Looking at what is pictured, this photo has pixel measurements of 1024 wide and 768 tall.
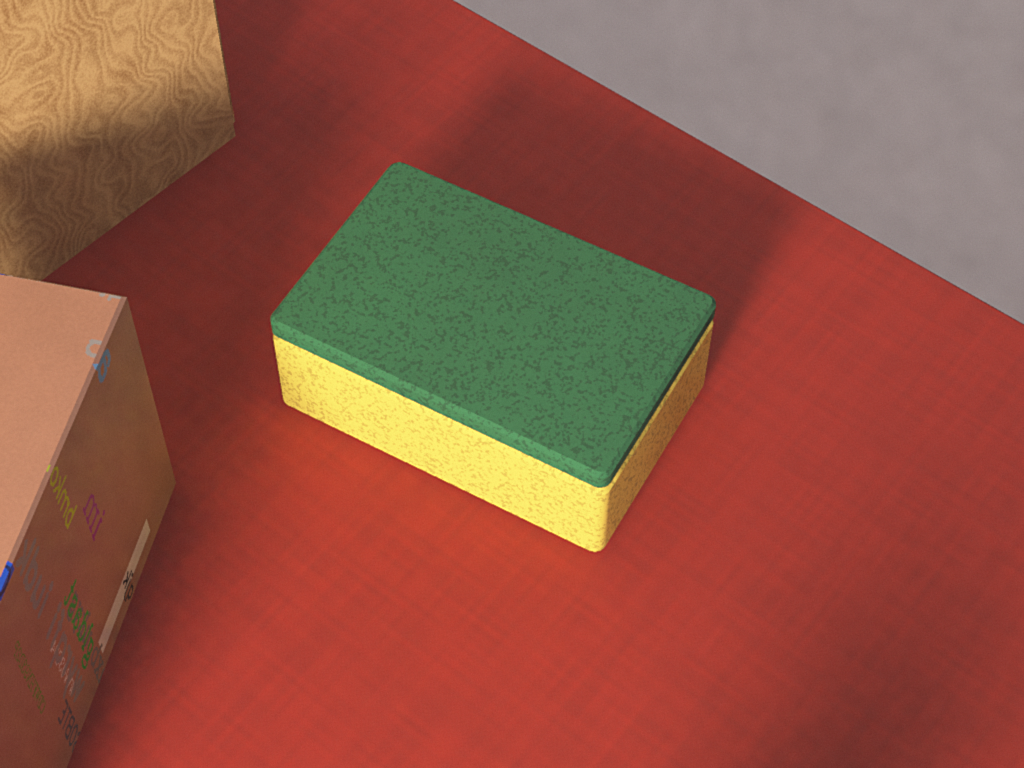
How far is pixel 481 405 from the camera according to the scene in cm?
41.6

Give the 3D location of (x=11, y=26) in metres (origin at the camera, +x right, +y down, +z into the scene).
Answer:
(-0.111, -0.079, 0.418)

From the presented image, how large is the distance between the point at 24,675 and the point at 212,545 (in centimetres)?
7.6

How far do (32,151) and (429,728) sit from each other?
6.54 inches

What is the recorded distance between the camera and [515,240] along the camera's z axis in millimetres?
442

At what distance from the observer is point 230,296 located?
47.6 cm

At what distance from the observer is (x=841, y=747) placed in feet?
1.335

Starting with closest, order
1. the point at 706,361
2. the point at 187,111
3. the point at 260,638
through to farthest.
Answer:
the point at 260,638 → the point at 706,361 → the point at 187,111

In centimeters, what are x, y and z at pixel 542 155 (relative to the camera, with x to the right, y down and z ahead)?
(0.8, -6.1, 50.4)

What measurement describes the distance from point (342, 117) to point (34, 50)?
0.104 metres

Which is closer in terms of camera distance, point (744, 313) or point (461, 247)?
point (461, 247)

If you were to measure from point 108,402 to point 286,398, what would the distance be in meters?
0.073

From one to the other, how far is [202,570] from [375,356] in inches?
2.51

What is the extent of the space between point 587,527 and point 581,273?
59 mm

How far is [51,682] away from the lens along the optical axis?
0.382 meters

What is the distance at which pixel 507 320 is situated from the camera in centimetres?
42.9

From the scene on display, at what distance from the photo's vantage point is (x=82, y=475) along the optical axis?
378mm

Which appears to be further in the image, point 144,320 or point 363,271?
point 144,320

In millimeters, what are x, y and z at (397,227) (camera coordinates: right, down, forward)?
(-27, -37, 444)

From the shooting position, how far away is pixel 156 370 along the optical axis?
18.22 inches

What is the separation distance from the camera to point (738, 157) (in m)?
1.083

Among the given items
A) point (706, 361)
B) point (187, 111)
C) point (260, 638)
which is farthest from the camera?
point (187, 111)
